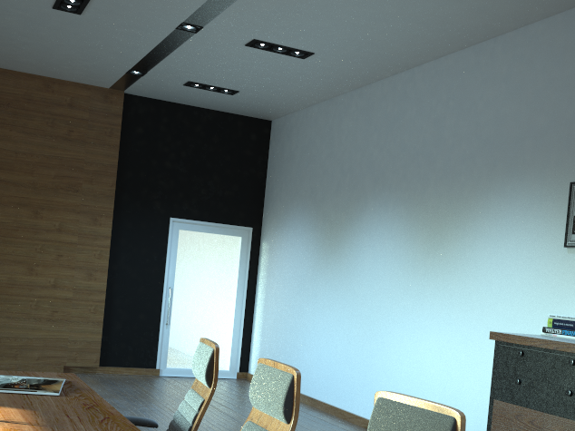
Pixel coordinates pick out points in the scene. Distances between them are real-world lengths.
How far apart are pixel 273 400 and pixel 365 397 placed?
5.50m

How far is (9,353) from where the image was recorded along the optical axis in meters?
10.00

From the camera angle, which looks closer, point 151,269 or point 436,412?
point 436,412

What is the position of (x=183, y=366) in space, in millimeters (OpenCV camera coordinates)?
(-1437, 2080, 11010)

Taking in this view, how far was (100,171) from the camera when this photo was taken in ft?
34.6

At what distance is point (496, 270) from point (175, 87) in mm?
5182

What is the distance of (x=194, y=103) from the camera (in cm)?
1106

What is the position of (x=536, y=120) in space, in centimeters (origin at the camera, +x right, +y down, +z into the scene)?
(198, -75, 643)

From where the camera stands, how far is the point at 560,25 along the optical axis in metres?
6.34

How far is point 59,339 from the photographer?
10242mm

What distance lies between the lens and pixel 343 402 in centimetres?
871

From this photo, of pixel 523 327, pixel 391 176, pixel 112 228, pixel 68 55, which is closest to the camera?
pixel 523 327

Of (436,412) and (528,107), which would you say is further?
(528,107)

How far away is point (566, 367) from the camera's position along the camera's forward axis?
4.74 metres

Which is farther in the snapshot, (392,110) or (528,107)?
(392,110)

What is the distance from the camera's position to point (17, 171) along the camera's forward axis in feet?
33.3

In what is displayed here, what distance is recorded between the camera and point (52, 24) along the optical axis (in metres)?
8.06

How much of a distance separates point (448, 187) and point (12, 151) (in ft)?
18.4

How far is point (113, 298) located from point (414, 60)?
16.8 ft

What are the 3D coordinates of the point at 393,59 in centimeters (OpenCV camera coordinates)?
(104, -152, 805)

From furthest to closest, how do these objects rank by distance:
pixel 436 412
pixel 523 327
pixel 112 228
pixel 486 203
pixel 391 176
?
pixel 112 228 > pixel 391 176 > pixel 486 203 > pixel 523 327 > pixel 436 412

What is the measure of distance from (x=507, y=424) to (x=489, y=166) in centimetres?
252

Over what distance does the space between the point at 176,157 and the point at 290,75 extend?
264cm
